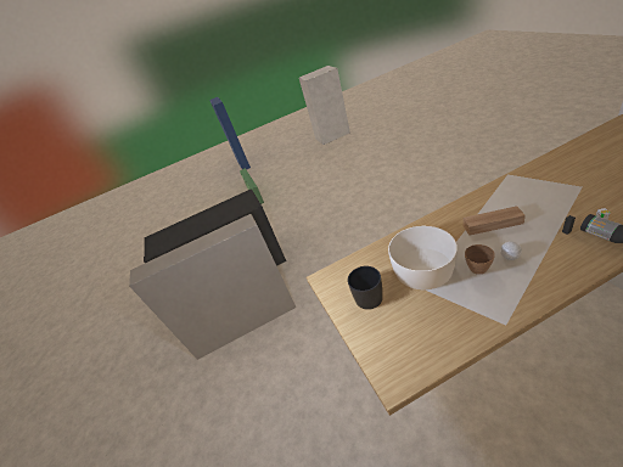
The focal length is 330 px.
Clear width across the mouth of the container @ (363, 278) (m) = 0.093m
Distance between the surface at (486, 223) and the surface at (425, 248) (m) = 0.213m
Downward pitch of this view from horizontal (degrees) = 38°
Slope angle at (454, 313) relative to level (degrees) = 0°
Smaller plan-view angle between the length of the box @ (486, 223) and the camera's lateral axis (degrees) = 2°
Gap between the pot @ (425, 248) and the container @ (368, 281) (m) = 0.057m
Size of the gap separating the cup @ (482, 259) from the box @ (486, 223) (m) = 0.113m
